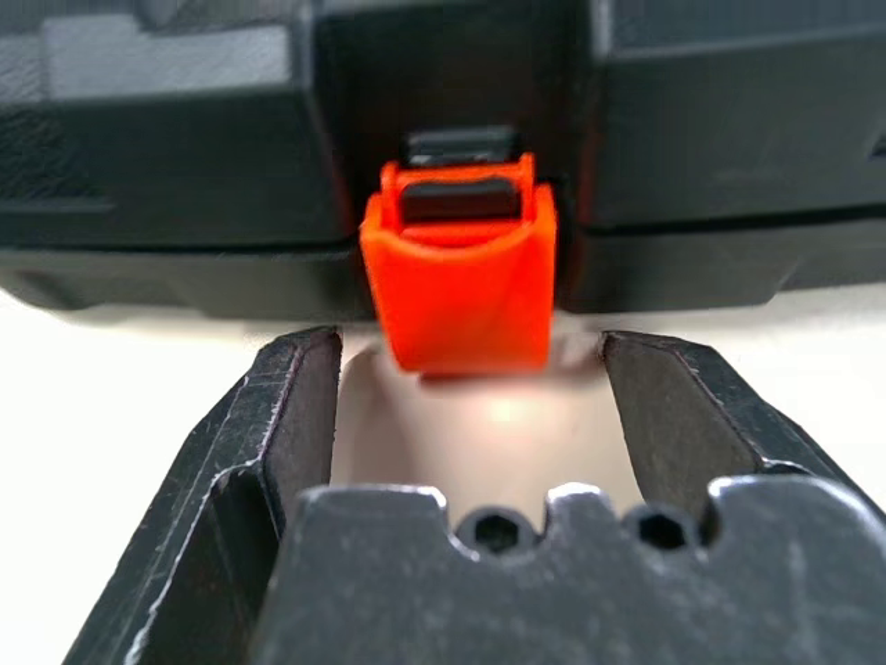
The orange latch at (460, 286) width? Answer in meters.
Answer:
roughly 0.027 meters
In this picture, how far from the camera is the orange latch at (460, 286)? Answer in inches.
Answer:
roughly 3.2 inches
